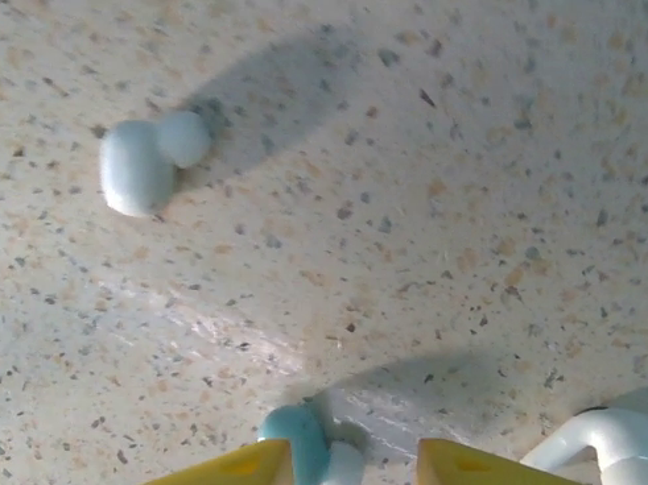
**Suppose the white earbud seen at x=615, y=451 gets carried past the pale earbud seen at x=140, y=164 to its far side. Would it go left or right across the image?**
Left

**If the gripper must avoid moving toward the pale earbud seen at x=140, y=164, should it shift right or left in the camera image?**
Right

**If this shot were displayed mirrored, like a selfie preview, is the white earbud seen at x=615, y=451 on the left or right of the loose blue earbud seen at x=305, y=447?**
Left

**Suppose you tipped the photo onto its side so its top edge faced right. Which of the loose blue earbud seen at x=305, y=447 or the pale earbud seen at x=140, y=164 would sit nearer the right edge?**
The pale earbud

